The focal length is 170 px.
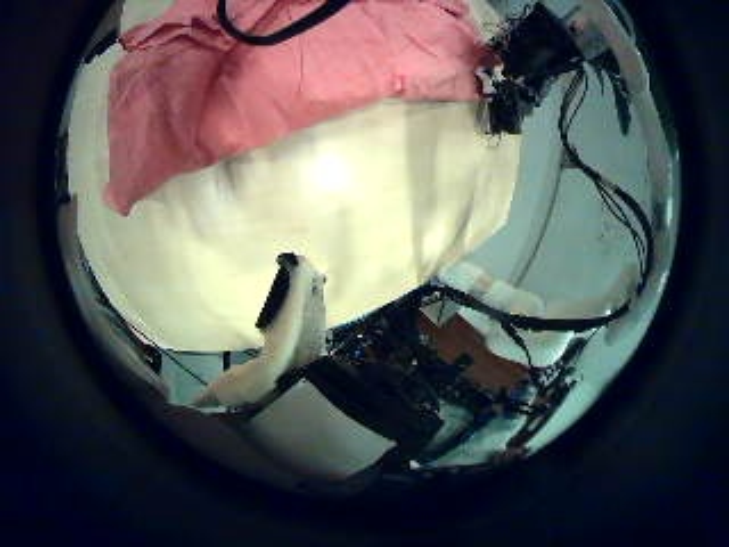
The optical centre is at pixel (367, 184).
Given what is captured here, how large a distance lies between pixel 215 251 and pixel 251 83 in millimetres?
182

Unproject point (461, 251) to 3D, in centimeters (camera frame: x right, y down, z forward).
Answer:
(26.0, 18.6, 42.1)

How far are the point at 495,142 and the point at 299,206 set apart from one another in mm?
470

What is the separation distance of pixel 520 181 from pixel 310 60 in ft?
4.006

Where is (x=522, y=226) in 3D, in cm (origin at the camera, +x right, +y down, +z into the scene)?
(99.9, 27.1, 84.1)

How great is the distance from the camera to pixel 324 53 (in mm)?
123

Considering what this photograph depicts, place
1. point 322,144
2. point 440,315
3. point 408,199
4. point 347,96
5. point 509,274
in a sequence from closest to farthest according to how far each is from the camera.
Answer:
point 347,96 < point 322,144 < point 408,199 < point 509,274 < point 440,315

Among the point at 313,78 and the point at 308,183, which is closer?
the point at 313,78

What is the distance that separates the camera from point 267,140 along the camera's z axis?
13.1 centimetres

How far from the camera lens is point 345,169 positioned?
202mm

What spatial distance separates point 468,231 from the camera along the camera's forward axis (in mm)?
405

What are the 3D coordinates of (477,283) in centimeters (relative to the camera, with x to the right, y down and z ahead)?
(28.7, 25.8, 36.0)

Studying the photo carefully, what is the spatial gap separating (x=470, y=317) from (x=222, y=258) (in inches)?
71.21

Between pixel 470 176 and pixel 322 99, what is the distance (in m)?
0.341

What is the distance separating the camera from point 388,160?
22.9 centimetres

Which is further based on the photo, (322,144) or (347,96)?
(322,144)

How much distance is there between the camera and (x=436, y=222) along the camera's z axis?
319 mm

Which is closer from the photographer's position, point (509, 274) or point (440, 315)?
point (509, 274)

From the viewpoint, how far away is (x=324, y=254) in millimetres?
218

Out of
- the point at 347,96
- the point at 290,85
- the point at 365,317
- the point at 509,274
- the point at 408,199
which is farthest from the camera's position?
the point at 509,274

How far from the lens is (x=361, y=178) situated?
8.49 inches

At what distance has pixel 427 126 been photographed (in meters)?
0.247

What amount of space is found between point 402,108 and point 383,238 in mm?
192
